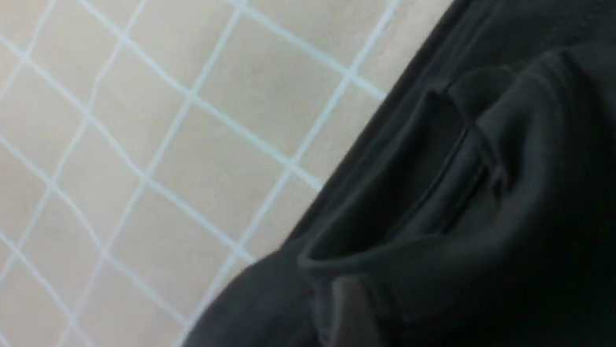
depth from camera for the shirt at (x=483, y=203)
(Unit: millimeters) 224 mm
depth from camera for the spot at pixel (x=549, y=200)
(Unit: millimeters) 207 mm
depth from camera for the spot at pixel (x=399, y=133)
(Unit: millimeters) 239 mm
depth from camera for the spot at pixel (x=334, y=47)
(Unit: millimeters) 261 mm
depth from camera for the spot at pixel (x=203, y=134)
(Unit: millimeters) 288 mm
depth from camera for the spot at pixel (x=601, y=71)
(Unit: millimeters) 215 mm
